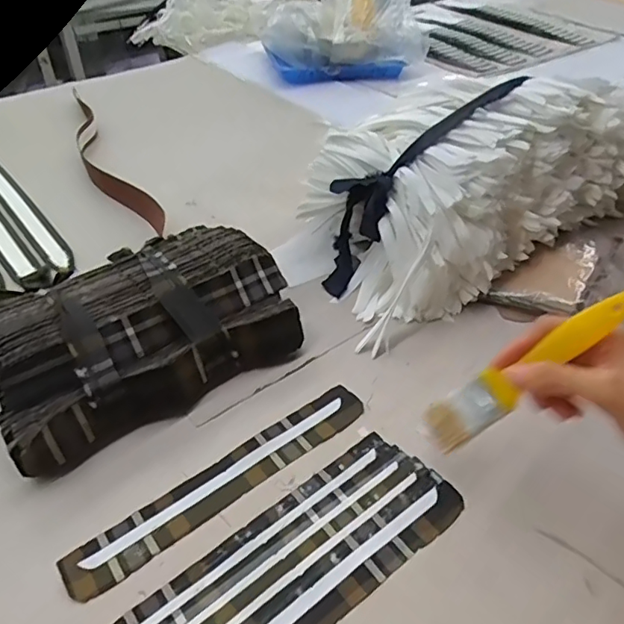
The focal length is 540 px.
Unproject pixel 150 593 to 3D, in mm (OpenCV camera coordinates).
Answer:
(-110, 191, 367)

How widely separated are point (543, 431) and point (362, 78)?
0.939 m

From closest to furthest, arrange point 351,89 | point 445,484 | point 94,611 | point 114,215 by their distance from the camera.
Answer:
1. point 94,611
2. point 445,484
3. point 114,215
4. point 351,89

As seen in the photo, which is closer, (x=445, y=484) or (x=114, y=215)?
(x=445, y=484)

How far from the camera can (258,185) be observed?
803mm

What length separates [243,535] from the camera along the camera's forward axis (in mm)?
395

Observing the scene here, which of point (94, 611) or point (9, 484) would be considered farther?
point (9, 484)

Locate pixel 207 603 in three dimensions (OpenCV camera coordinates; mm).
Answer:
(-69, 194, 359)

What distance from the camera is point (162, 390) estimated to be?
1.517ft

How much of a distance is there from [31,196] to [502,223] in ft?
2.110

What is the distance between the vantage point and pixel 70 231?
70.7cm

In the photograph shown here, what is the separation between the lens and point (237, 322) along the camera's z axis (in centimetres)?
50.6

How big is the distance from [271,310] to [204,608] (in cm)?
26.0

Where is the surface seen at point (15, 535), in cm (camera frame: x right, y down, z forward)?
(-21.8, 16.4, 39.7)

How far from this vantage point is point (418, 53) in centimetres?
117.1

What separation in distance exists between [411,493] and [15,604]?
11.31 inches

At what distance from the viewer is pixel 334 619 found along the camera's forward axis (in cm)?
35.1

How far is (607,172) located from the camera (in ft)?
1.989

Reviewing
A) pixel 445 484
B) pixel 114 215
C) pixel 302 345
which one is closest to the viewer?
pixel 445 484

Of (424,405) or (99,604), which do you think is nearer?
(99,604)

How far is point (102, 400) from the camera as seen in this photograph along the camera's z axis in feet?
1.455

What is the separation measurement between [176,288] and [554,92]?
1.496 feet

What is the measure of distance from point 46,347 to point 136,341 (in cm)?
7.2
